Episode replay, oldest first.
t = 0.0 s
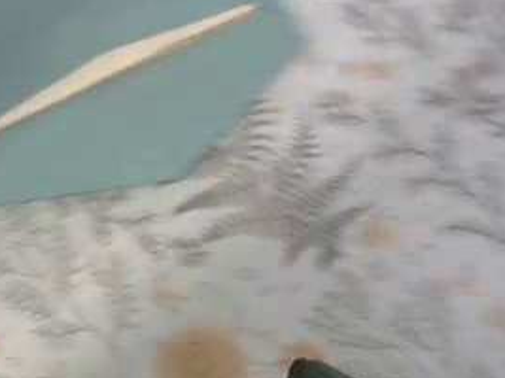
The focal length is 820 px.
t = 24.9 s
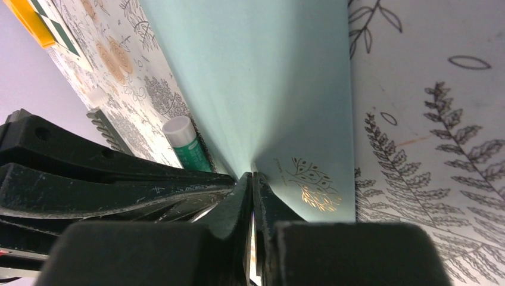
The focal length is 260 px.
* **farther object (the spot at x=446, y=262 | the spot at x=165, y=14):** the spot at x=165, y=14
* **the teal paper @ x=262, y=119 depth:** 11.6 cm
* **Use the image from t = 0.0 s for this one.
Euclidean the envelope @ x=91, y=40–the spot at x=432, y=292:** 23.3 cm
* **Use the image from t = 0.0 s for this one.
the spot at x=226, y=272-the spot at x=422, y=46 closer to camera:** the spot at x=226, y=272
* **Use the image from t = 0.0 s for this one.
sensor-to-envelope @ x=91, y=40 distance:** 47.0 cm
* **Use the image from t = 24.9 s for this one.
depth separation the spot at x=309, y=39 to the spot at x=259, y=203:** 2.3 cm
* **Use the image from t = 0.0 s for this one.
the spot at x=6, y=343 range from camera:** 40.9 cm
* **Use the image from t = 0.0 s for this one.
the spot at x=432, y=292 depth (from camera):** 46.9 cm
